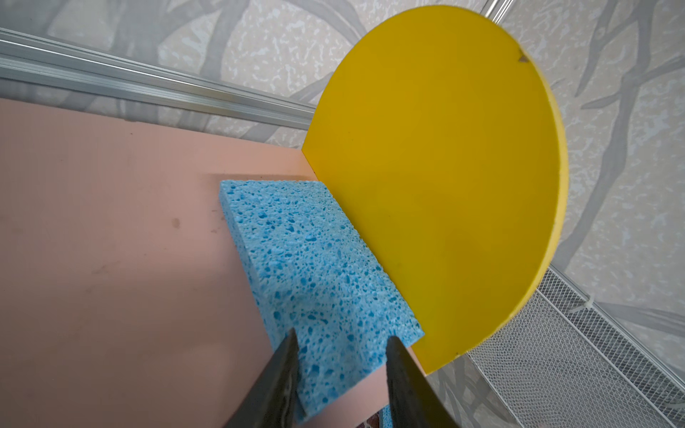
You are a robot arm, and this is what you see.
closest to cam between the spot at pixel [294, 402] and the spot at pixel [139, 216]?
the spot at pixel [294, 402]
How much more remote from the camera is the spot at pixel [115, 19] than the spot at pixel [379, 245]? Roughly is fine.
roughly 8 centimeters
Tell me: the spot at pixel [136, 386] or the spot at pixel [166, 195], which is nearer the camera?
the spot at pixel [136, 386]
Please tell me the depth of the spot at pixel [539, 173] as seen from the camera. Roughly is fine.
roughly 9 centimeters
